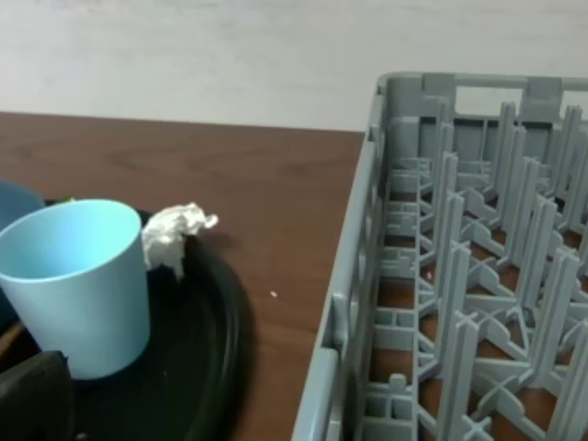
Question: For this image, determine the depth of the spot at column 516, row 176. I need it in mm. Roughly is fine.
Answer: 400 millimeters

Question: Which is farther from the spot the photo was taken from, the spot at column 241, row 171 or the spot at column 43, row 120?
Answer: The spot at column 43, row 120

Question: What is the direct line distance between the spot at column 210, row 132 and the spot at column 542, row 15 in mm? Roughly is fine.
Answer: 385 millimeters

Question: Which one is less deep in the scene, the spot at column 336, row 4 or the spot at column 210, row 132?
Answer: The spot at column 336, row 4

Question: distance from camera to the spot at column 259, row 79 in mm? Roughly is fine.
Answer: 617 millimeters

Question: Please determine how far apart the spot at column 516, row 176 and the spot at column 336, row 4 are. I need it in mm. Roughly is fine.
Answer: 277 millimeters

Question: i need the depth for the spot at column 542, row 15
I need it in mm. Roughly is fine.
Answer: 509 millimeters

Question: If you stretched a string from the spot at column 259, row 79 straight to the spot at column 241, row 171, how long would it be in mm? Roughly is fine.
Answer: 133 millimeters

